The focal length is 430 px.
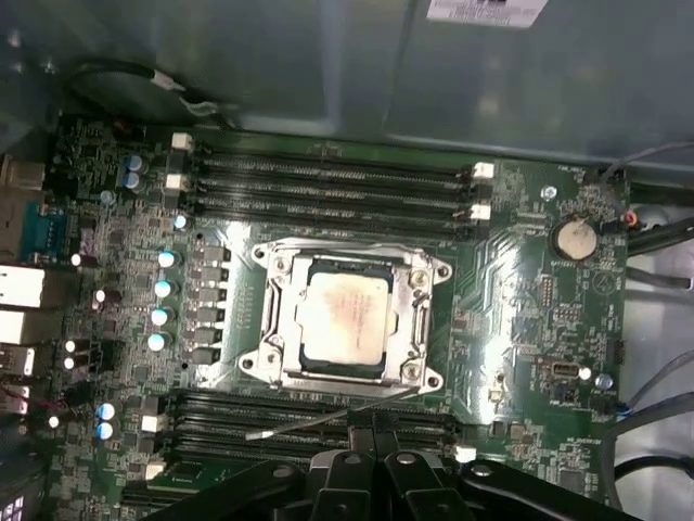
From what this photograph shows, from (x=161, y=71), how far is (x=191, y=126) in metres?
0.050

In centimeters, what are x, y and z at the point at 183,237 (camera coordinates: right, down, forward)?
(-8.5, -1.5, 22.4)

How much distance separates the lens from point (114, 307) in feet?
0.723

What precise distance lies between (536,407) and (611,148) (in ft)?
0.443

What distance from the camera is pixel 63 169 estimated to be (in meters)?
0.224

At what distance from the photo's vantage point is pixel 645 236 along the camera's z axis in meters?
0.235

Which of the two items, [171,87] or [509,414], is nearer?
[171,87]

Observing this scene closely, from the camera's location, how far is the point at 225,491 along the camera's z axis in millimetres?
96

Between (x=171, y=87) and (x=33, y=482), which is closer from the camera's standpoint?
(x=171, y=87)

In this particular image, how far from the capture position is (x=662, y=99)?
0.155 m

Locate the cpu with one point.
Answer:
[342,316]

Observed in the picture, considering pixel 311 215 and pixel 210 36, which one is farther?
pixel 311 215

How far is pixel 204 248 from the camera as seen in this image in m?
0.219

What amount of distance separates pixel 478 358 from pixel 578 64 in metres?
0.141

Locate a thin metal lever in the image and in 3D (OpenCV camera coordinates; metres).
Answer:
[315, 422], at (-0.016, 0.079, 0.216)

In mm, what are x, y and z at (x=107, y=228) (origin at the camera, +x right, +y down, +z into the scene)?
(-126, -20, 224)

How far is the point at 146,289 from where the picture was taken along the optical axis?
0.222 m

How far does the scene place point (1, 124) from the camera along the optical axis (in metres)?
0.165

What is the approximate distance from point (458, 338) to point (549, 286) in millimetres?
56
